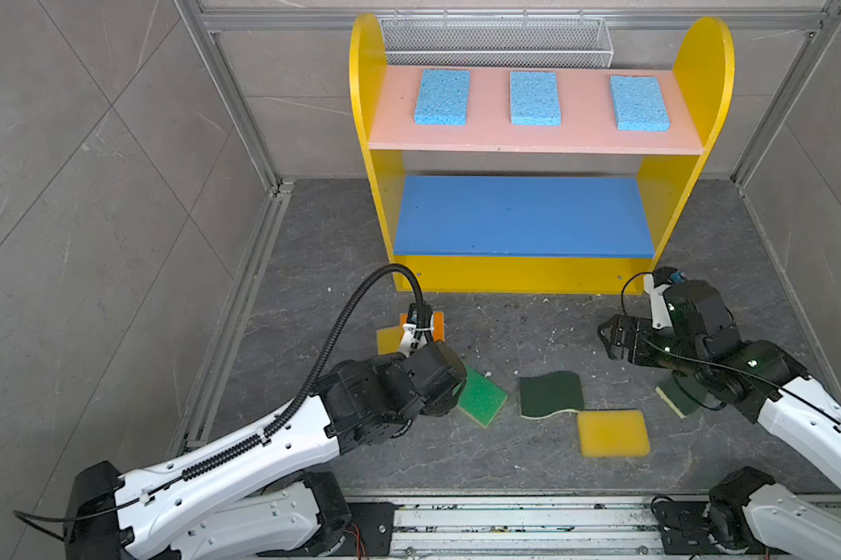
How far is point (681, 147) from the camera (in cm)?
71.2
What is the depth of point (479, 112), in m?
0.752
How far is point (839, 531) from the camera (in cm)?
54.1
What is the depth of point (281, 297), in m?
1.023
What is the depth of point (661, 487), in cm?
79.7
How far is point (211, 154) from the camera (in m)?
1.037
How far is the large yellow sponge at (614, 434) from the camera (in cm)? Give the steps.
Physical span: about 12.0 cm
Endpoints: (578, 434), (649, 434)
Apparent span = 649 - 578 = 71 px
Focal length: about 490 px
Depth = focal length * physical span / apparent span = 490 * 12.0 / 71 = 82.8 cm
